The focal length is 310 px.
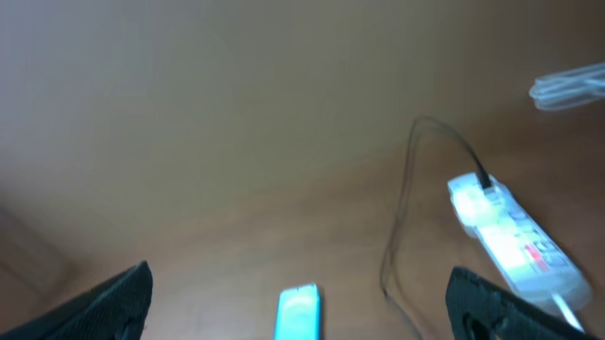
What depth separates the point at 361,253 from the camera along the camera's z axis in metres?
0.495

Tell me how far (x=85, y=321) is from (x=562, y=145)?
62.2 cm

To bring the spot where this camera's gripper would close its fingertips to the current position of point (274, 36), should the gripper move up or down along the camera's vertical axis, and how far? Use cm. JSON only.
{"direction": "up", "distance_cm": 28.0}

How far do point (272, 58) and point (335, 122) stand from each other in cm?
18.1

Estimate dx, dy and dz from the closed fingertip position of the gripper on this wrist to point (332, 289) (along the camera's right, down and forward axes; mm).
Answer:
(50, 148, 371)

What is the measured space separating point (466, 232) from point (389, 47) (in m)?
0.344

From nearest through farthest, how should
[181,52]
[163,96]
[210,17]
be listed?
1. [210,17]
2. [181,52]
3. [163,96]

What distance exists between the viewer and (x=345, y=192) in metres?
0.641

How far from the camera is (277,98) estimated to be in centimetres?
62.8

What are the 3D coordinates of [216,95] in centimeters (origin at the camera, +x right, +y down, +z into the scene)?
(-17.1, -15.3, 63.4)

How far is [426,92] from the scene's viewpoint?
1.962 feet

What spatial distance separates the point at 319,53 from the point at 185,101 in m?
0.296

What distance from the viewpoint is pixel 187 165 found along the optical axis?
74.0cm

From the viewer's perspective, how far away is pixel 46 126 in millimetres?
706

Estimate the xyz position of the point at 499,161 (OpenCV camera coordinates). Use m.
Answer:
(0.338, -0.014, 0.513)

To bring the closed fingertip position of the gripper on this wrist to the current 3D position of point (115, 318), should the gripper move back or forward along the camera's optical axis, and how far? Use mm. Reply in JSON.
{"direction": "back", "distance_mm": 17}

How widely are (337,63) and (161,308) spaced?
0.599m

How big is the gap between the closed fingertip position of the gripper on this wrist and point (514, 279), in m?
0.352

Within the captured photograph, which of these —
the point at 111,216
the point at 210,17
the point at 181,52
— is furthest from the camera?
the point at 111,216

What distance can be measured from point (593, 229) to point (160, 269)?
2.614ft

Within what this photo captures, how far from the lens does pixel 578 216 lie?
383 mm

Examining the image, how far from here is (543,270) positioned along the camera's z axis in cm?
33.0

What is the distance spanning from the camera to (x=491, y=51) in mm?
547

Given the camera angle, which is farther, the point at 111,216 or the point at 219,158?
the point at 111,216

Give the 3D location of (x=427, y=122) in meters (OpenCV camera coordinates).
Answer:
(0.265, -0.098, 0.632)

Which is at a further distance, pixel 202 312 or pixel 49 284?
pixel 49 284

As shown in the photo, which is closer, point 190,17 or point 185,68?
point 190,17
